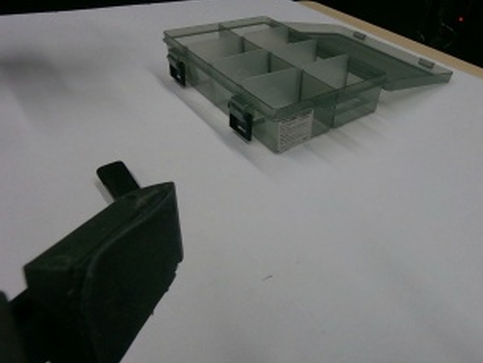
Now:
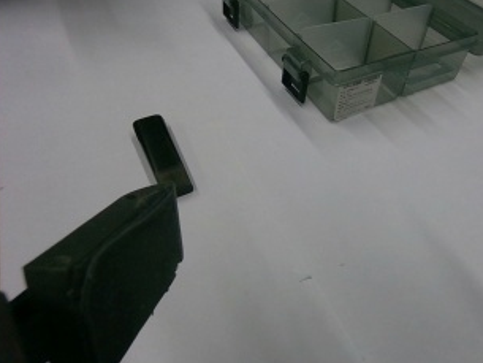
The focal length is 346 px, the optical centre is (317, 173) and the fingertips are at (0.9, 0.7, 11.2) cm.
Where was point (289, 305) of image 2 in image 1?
[255, 300]
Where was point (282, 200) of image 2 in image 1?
[240, 219]
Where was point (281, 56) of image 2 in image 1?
[226, 104]
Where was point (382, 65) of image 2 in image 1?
[312, 102]
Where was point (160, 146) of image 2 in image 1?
[124, 186]
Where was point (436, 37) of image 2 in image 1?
[354, 79]
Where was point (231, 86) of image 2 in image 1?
[184, 133]
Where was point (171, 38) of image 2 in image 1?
[124, 99]
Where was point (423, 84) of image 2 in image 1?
[349, 116]
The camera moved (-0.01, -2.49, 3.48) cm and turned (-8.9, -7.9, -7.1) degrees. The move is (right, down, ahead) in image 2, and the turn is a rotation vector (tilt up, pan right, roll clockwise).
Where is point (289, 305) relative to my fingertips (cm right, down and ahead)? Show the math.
Match in image 1: (255, 300)
Lens distortion: small
Without the rotation = (255, 300) rotated by (8.9, 7.9, 7.1) degrees = (294, 235)
Shift in y = 235 − 305 = -70 px
Pixels from centre = 235 − 173 = 62 px
Depth = (focal length × move down − pixels from centre × move ahead) ÷ shift = (346 × (-2.49) − 62 × 3.48) ÷ (-70) = (-861.54 − 215.76) ÷ (-70) = -1077.3 ÷ (-70) = 15.4 cm
Right of the camera = (x − centre x) × depth ÷ focal length = (289 − 317) × 15.4 ÷ 346 = -1.2 cm
Down from the camera = (y − centre y) × depth ÷ focal length = (305 − 173) × 15.4 ÷ 346 = 5.9 cm
Offset = (right, down, depth) − fingertips = (-1.2, 5.9, 15.4) − (0.9, 0.7, 11.2) = (-2.1, 5.2, 4.2) cm
Would the fingertips close on that exact spot? no
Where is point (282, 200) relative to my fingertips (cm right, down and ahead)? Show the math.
Match in image 1: (240, 219)
Lens distortion: small
Without the rotation = (240, 219) rotated by (8.9, 7.9, 7.1) degrees = (288, 158)
Shift in y = 158 − 200 = -42 px
Pixels from centre = 158 − 173 = -15 px
Depth = (focal length × move down − pixels from centre × move ahead) ÷ shift = (346 × (-2.49) − (-15) × 3.48) ÷ (-42) = (-861.54 − (-52.2)) ÷ (-42) = -809.34 ÷ (-42) = 19.3 cm
Right of the camera = (x − centre x) × depth ÷ focal length = (282 − 317) × 19.3 ÷ 346 = -2.0 cm
Down from the camera = (y − centre y) × depth ÷ focal length = (200 − 173) × 19.3 ÷ 346 = 1.5 cm
Offset = (right, down, depth) − fingertips = (-2.0, 1.5, 19.3) − (0.9, 0.7, 11.2) = (-2.9, 0.8, 8.1) cm
Would the fingertips close on that exact spot? no
